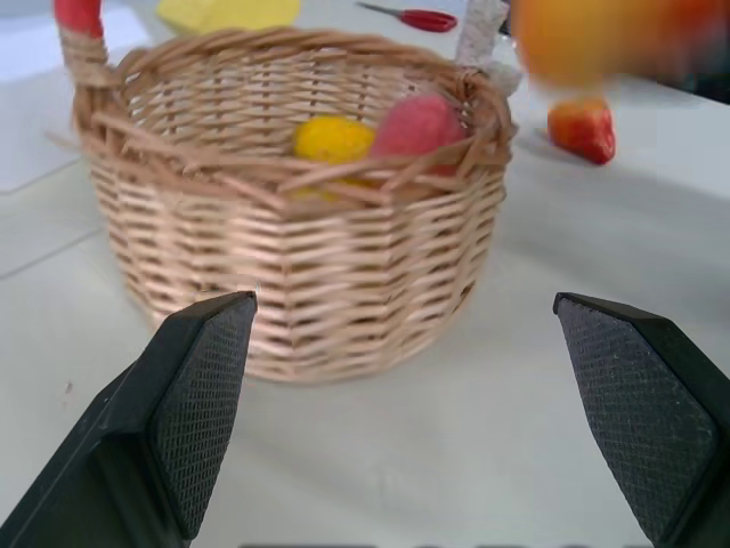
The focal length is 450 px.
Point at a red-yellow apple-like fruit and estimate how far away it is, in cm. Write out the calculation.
Location: (583, 129)
Endpoints: (548, 131), (614, 131)
Span in pixels = 614 - 548 = 66 px
Actual span ≈ 5.6 cm
Depth = focal length × actual span / span in pixels = 450 × 5.6 / 66 = 38.2 cm
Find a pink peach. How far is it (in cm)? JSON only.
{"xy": [420, 125], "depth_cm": 23.6}
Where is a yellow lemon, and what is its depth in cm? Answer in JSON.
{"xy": [329, 139], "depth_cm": 28.6}
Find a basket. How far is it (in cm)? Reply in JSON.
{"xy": [297, 274], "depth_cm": 16.8}
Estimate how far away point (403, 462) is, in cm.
18.2
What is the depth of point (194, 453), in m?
0.07
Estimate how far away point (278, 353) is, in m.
0.19
